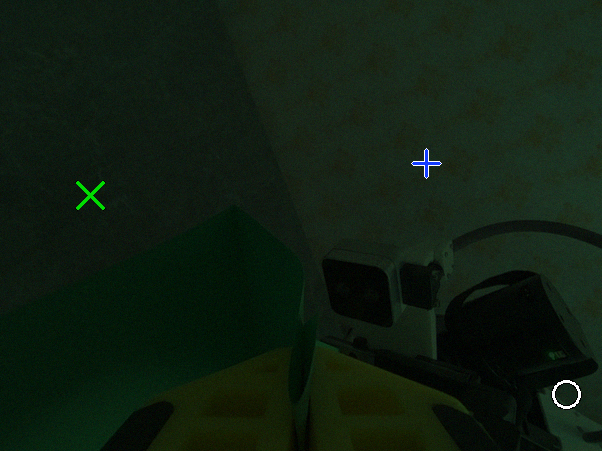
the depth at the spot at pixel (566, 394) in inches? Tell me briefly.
That's 23.7 in.

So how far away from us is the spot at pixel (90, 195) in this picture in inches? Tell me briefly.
Looks like 13.4 in.

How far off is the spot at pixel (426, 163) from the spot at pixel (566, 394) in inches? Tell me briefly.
It's about 17.4 in.

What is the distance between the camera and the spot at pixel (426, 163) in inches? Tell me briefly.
Approximately 25.0 in.

